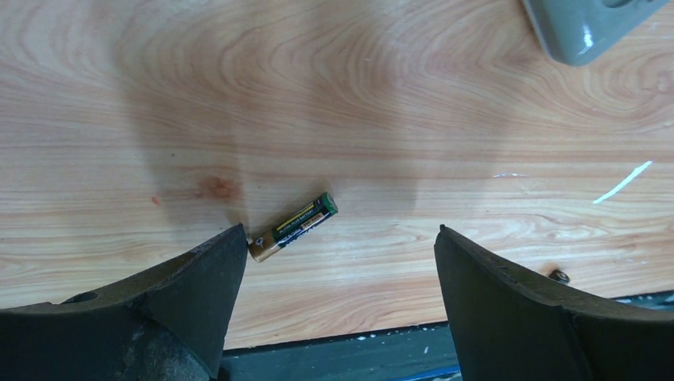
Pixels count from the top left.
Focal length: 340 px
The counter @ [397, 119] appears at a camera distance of 135 millimetres.
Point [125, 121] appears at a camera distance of 114 millimetres.
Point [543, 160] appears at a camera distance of 164 millimetres.
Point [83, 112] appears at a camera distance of 110 millimetres.
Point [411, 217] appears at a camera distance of 168 millimetres.
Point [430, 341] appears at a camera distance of 246 millimetres.
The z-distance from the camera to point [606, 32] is 108 millimetres.
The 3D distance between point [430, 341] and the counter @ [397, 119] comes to 180 millimetres.
